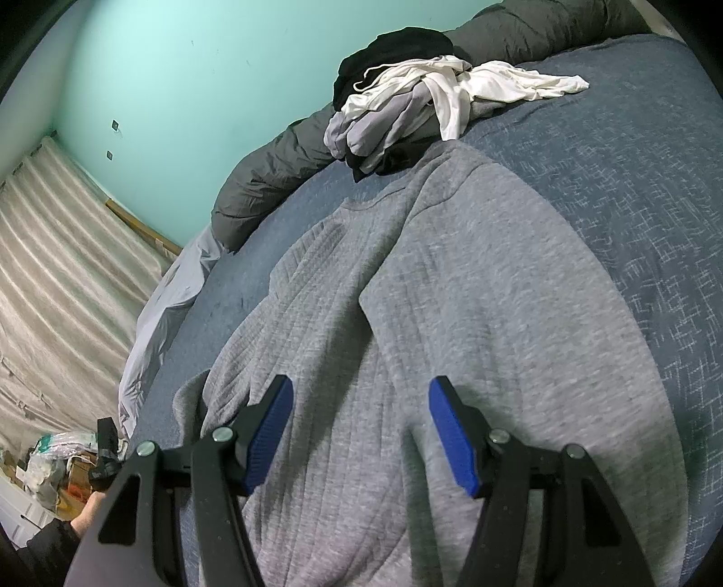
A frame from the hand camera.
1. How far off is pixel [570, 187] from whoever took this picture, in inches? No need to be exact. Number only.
7
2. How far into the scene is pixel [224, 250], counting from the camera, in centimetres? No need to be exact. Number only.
118
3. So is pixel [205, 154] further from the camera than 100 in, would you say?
No
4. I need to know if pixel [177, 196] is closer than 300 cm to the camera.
Yes
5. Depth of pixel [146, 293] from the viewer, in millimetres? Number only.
1476
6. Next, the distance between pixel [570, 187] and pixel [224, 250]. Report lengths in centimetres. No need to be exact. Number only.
132
